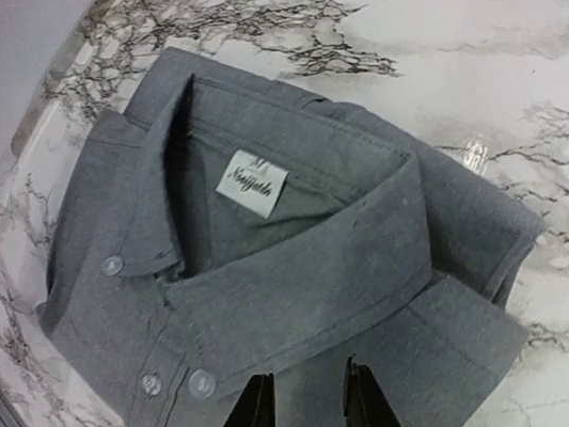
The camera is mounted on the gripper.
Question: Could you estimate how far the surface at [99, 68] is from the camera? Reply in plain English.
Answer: The distance from the camera to the surface at [99, 68] is 28.9 cm.

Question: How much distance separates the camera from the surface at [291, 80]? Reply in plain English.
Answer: The scene depth at the surface at [291, 80] is 21.2 cm.

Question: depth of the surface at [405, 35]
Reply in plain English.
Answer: The scene depth at the surface at [405, 35] is 19.1 cm.

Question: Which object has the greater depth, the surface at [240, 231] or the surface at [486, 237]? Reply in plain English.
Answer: Between the surface at [240, 231] and the surface at [486, 237], the object deeper in the scene is the surface at [240, 231].

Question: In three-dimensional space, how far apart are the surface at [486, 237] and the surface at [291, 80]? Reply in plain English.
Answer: A straight line from the surface at [486, 237] to the surface at [291, 80] would be 14.1 cm long.

